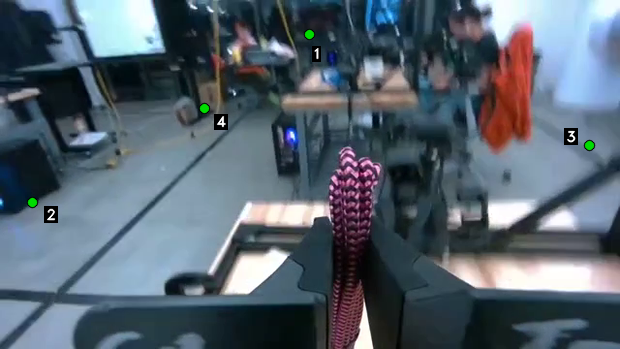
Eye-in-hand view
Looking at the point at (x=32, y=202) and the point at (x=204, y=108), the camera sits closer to the point at (x=32, y=202).
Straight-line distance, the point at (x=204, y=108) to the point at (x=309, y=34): 1.91 meters.
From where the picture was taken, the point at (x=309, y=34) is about 3.85 meters away.
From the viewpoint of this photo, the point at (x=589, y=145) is 2.94 meters away.
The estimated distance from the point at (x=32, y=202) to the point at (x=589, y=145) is 5.06 meters.
